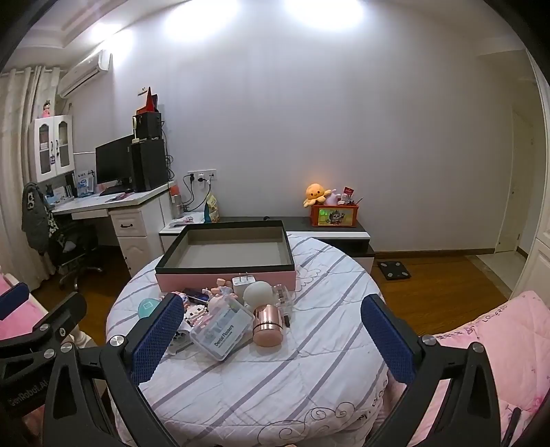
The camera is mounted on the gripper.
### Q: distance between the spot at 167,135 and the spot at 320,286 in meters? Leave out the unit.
1.68

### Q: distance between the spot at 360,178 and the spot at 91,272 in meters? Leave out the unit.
2.66

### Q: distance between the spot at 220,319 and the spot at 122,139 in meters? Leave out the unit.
1.81

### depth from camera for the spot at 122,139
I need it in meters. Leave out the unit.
1.31

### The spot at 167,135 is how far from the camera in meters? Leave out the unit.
1.45

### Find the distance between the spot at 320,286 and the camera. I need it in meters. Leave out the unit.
0.41

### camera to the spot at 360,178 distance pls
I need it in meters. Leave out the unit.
1.52

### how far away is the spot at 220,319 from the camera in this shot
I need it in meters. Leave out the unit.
0.28

